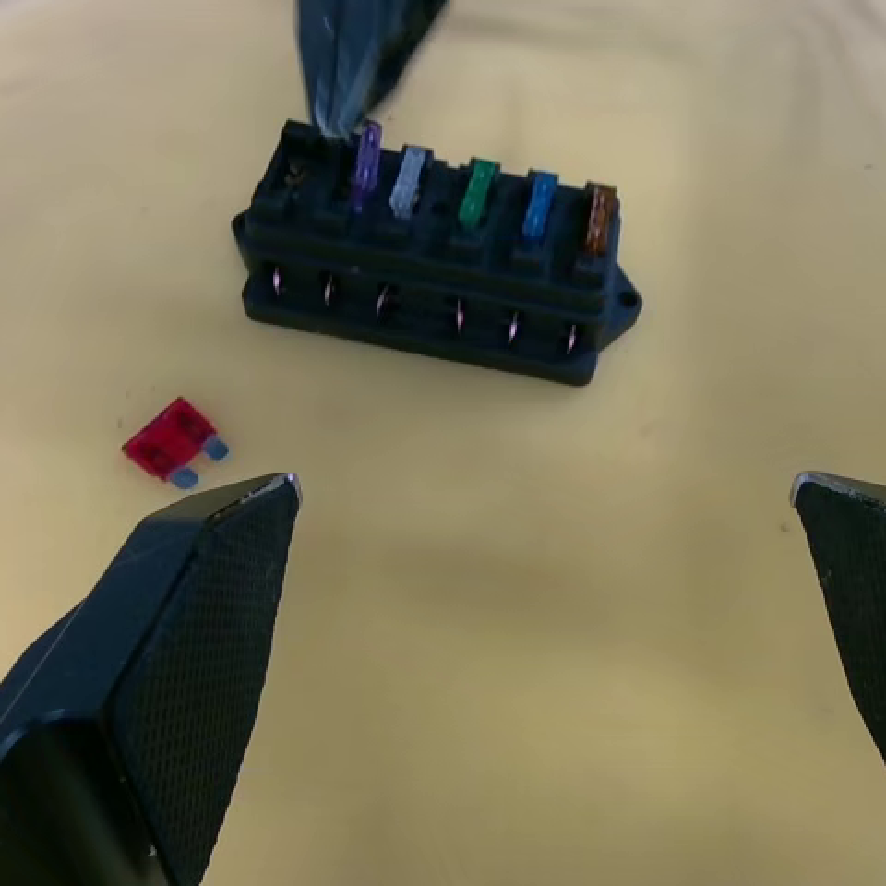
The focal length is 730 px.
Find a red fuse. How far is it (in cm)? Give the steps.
Pixel: (178, 434)
Edges: (150, 473), (207, 421)
Size in pixels = √((207 - 150)² + (473 - 421)²) = 77 px
Physical size ≈ 1.8 cm
Depth = focal length · physical size / size in pixels = 730 · 1.8 / 77 = 17.1 cm
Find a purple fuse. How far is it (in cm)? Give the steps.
Pixel: (371, 139)
Edges: (358, 213), (375, 123)
Size in pixels = √((375 - 358)² + (213 - 123)²) = 92 px
Physical size ≈ 2.2 cm
Depth = focal length · physical size / size in pixels = 730 · 2.2 / 92 = 17.5 cm
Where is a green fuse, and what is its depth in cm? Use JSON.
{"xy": [482, 170], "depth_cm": 17.6}
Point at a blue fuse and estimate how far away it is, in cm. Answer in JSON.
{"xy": [543, 179], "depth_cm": 17.7}
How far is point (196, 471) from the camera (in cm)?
17.4
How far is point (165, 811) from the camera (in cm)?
6.2
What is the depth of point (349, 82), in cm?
16.5
